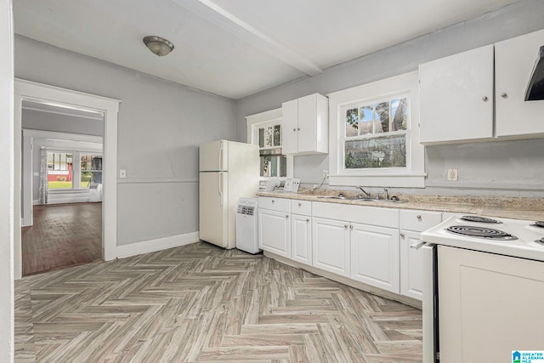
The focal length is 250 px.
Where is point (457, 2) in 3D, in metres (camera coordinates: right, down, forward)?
(1.58, -1.52, 2.11)

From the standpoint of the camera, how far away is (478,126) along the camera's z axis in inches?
78.9

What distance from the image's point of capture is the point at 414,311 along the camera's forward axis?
81.4 inches

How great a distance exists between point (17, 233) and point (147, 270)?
1.32 metres

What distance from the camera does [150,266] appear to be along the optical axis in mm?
3062

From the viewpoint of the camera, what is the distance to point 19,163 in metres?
2.53

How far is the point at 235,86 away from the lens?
4.06 metres

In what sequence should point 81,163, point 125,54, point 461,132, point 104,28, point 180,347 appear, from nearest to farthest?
point 180,347
point 461,132
point 104,28
point 125,54
point 81,163

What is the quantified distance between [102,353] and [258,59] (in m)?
3.21

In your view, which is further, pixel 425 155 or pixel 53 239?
pixel 53 239

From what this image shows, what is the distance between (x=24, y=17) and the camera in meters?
2.33

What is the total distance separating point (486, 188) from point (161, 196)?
3.91 meters

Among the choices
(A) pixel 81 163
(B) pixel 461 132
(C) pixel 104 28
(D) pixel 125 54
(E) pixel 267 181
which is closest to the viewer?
(B) pixel 461 132

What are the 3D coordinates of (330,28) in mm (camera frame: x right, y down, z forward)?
(585, -1537, 2500)

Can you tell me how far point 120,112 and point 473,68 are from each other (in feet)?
12.8

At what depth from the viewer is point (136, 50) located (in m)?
2.94

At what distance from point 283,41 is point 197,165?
2.40 m

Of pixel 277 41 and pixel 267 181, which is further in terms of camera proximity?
pixel 267 181

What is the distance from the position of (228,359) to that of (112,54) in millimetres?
3463

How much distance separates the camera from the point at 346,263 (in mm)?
2486

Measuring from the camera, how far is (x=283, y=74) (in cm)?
360

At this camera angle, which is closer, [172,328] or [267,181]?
[172,328]

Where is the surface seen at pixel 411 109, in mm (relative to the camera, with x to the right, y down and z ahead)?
(1486, -768, 2645)
